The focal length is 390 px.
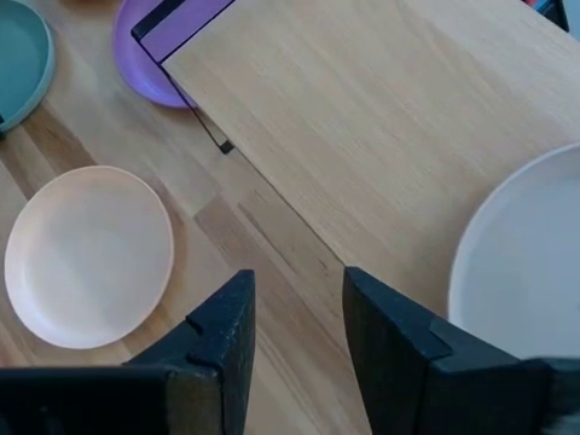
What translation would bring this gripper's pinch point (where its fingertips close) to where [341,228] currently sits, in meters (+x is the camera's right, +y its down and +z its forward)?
(0.028, -0.012, 0.129)

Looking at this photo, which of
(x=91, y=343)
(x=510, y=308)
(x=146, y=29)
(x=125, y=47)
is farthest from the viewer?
(x=125, y=47)

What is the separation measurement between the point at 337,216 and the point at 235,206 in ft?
0.60

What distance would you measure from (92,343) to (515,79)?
0.42 m

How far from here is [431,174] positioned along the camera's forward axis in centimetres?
24.0

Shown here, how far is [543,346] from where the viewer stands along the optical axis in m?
0.21

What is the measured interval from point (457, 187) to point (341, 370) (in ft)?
0.68

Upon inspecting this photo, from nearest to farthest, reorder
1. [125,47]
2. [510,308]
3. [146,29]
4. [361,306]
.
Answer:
1. [361,306]
2. [510,308]
3. [146,29]
4. [125,47]

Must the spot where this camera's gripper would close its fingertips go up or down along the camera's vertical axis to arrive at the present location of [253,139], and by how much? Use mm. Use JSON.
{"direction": "up", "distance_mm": 70}

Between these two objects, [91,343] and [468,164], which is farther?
[91,343]

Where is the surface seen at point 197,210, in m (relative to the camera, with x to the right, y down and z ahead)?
(-0.097, -0.007, 0.404)

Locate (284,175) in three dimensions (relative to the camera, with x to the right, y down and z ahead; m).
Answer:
(-0.004, -0.026, 0.249)

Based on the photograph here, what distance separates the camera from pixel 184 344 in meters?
0.06

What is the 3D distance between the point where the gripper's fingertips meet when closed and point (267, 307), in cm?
27.8

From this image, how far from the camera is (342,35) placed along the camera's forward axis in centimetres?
26.6

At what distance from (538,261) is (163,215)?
1.071 feet

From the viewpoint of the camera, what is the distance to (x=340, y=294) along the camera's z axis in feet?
1.23

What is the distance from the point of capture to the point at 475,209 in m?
0.23

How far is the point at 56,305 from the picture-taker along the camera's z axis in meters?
0.40

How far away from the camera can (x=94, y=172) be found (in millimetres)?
411

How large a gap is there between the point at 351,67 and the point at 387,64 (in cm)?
2.3

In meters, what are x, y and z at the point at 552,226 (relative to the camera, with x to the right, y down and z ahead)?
(0.146, 0.005, 0.227)

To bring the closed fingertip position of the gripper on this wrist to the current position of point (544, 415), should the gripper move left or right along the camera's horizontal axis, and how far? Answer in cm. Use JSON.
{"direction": "right", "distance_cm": 2.3}

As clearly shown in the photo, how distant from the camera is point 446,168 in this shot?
0.786ft

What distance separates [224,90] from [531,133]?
0.19 m

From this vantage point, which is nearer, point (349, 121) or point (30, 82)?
point (349, 121)

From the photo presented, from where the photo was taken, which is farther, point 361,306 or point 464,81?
point 464,81
